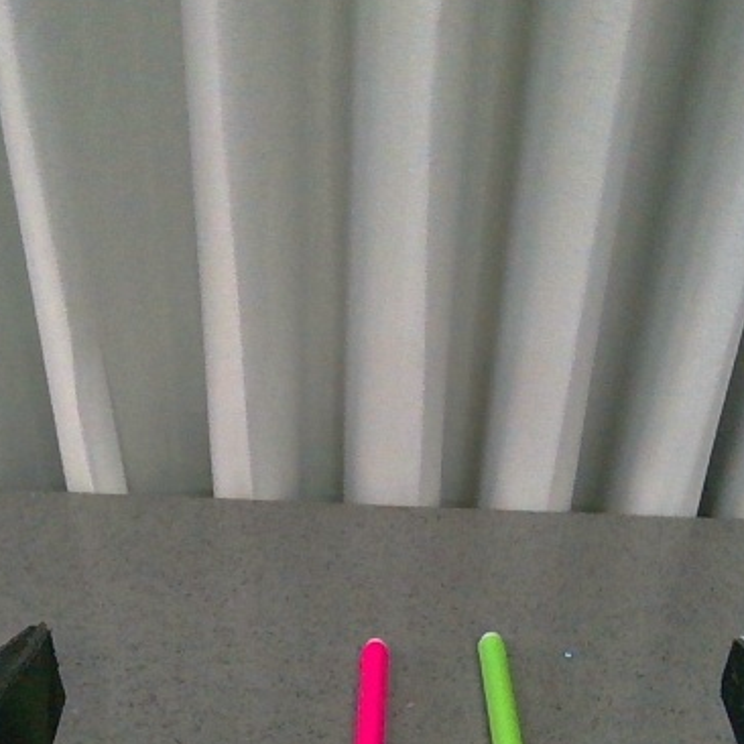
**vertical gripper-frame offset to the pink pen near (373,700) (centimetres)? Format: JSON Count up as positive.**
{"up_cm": -26.1}

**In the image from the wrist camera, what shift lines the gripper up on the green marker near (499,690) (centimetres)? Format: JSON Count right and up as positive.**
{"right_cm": 9.5, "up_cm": -26.2}

